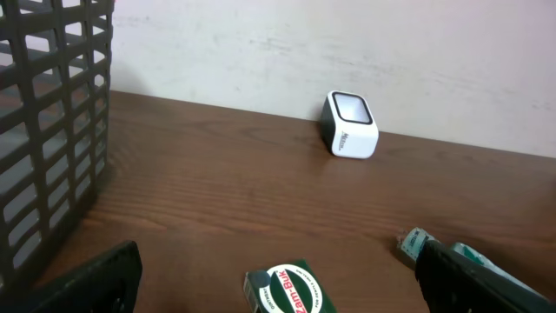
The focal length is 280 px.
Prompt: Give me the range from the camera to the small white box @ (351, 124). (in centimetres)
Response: 49.6 cm

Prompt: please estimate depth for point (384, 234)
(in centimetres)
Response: 37.1 cm

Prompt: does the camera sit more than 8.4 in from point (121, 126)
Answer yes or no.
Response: yes

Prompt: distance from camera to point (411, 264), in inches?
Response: 13.2 in

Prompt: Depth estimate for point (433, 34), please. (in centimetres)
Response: 56.1 cm

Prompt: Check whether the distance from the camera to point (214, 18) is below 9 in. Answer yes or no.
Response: no

